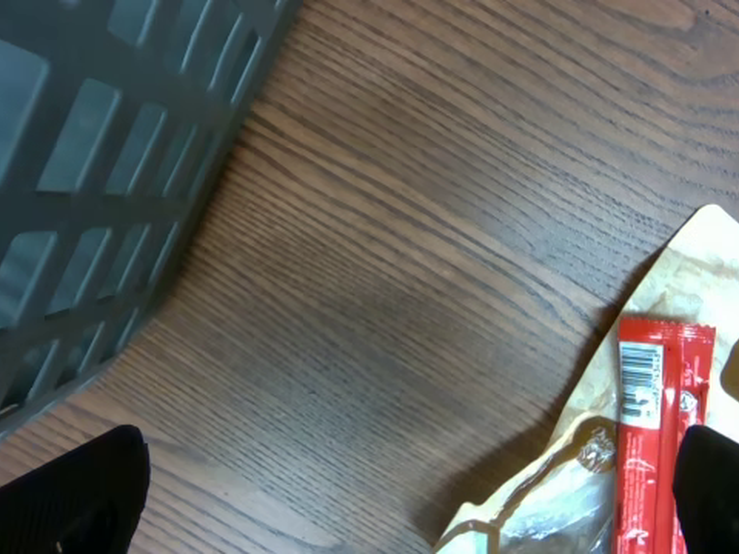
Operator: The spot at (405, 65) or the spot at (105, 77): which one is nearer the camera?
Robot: The spot at (105, 77)
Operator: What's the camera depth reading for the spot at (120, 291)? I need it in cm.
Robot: 18.8 centimetres
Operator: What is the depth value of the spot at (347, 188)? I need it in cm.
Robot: 22.6 centimetres
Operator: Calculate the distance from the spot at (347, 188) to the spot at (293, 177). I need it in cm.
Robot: 2.5 centimetres
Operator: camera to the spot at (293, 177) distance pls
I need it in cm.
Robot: 23.0 centimetres
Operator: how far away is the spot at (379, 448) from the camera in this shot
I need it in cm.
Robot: 23.5 centimetres
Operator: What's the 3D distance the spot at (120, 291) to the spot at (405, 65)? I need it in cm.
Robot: 14.8 centimetres
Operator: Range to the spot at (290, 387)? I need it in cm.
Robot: 23.9 centimetres
